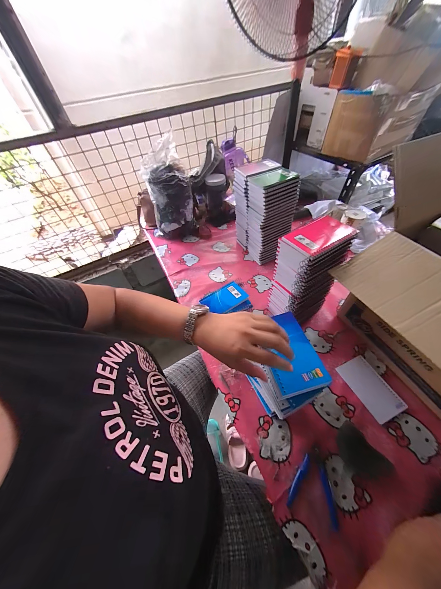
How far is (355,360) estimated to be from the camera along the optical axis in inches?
20.14

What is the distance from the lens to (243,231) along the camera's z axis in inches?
31.04

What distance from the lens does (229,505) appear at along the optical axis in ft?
1.296

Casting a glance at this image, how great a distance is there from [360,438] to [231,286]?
46.1 cm

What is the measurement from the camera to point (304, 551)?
0.332 metres

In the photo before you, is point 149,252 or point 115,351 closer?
point 115,351

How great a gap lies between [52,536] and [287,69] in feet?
9.802

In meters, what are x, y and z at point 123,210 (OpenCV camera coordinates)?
(-0.484, -0.419, 0.993)

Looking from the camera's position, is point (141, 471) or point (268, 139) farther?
point (268, 139)

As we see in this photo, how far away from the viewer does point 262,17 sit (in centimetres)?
62.4

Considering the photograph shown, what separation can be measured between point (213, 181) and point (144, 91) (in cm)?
147.7

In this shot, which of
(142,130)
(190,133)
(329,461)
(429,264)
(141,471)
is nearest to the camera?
(141,471)

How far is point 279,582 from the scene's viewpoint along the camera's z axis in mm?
372

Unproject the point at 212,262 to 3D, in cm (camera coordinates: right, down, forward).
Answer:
(-3.3, -12.9, 79.8)

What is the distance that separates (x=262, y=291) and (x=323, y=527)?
0.539 meters

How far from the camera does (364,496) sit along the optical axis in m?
0.365

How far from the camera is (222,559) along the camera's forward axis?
1.115 feet

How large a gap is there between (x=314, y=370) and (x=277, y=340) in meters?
0.095

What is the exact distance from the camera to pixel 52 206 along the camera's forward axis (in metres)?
0.852

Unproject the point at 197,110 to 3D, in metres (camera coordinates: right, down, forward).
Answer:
(-0.101, -0.804, 0.875)

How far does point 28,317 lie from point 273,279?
45.7 cm

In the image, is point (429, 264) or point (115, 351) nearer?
point (115, 351)

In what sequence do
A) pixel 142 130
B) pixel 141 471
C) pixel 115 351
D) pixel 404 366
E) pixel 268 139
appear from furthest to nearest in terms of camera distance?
pixel 268 139, pixel 142 130, pixel 404 366, pixel 115 351, pixel 141 471
